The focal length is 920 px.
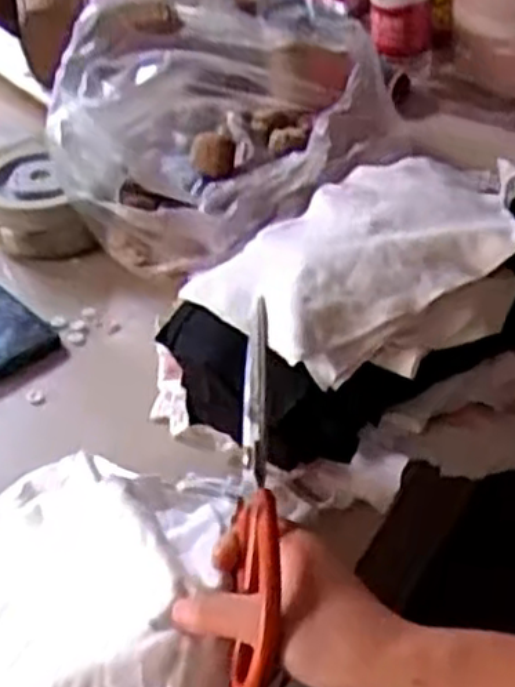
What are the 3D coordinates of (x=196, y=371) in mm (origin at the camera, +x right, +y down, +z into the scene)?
(-37, 19, 598)

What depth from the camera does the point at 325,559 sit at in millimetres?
432

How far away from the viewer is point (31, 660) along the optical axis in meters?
0.461

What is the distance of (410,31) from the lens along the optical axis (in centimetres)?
93.2

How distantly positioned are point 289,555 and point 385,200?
0.299 m

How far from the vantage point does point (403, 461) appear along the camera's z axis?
55.7 centimetres

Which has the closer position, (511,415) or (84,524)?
(84,524)

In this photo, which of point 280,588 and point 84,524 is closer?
point 280,588

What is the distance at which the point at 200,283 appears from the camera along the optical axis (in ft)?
2.044

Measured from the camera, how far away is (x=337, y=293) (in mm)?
571

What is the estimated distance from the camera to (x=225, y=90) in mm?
874

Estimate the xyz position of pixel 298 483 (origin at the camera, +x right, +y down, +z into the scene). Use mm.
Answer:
(27, 91, 591)

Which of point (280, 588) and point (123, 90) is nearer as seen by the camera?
point (280, 588)

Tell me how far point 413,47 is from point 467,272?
0.434 m

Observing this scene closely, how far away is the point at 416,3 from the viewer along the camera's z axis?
0.921m

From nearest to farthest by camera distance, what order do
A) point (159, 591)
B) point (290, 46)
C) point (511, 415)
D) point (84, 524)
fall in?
point (159, 591) < point (84, 524) < point (511, 415) < point (290, 46)

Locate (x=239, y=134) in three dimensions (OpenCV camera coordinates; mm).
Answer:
(-12, -179, 851)

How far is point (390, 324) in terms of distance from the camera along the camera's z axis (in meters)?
0.558

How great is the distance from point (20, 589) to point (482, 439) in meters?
0.301

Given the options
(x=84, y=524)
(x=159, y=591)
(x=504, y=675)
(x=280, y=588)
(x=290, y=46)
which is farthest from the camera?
(x=290, y=46)

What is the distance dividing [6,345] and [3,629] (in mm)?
268

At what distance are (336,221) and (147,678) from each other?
1.065 feet

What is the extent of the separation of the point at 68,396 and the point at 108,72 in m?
0.291
